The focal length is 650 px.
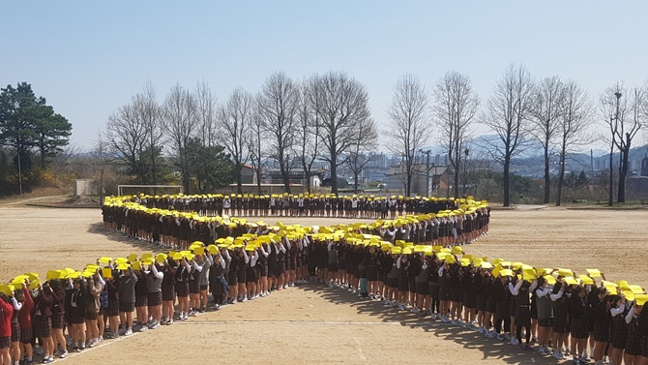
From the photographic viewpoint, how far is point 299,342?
1159 centimetres

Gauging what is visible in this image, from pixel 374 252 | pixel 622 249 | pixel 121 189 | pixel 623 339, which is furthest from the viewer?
pixel 121 189

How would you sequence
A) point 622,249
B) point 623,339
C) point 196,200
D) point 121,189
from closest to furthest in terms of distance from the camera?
point 623,339, point 622,249, point 196,200, point 121,189

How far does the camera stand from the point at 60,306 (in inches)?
409

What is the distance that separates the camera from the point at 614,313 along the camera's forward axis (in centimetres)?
990

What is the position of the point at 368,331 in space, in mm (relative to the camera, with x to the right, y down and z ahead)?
(847, 2877, 12555)

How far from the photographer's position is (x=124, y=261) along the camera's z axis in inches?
476

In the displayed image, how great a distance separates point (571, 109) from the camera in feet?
187

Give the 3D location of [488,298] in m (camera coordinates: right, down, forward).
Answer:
(3.06, 2.16, 12.23)

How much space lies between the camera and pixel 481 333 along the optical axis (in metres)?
12.4

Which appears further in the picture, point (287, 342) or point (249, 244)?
point (249, 244)

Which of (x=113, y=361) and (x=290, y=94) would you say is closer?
(x=113, y=361)

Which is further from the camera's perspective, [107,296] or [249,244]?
[249,244]

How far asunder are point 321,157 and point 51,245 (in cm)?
3641

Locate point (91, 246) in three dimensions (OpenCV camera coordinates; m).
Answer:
(-8.78, 2.41, 24.22)

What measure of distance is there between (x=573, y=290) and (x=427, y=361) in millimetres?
2649

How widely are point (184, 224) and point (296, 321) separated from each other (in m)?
11.5

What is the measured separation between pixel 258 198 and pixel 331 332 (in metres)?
27.9

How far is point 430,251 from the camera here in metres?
14.4

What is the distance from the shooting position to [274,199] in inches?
1573

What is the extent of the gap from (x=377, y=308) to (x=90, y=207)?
36.3 meters

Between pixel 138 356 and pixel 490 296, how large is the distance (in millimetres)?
6412

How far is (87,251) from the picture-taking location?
74.9 feet
